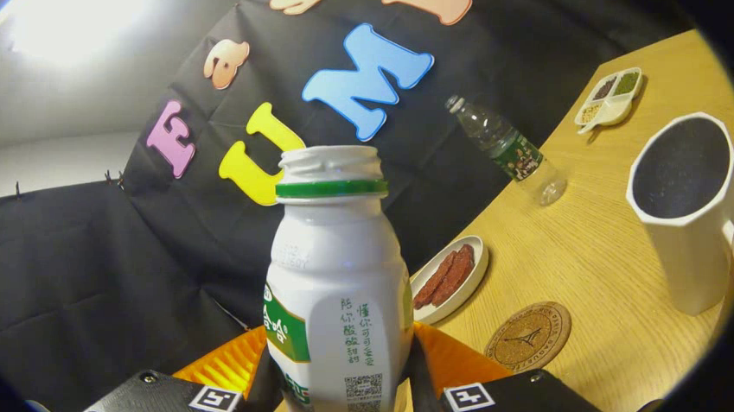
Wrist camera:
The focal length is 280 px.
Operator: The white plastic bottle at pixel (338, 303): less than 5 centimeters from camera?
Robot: no
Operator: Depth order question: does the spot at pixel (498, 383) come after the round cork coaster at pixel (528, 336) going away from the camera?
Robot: no
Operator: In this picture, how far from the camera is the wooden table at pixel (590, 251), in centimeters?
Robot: 22 centimeters
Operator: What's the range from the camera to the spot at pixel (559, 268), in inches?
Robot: 10 inches
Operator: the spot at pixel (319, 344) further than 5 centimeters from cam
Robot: yes
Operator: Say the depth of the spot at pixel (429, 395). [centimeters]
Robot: 7 centimeters
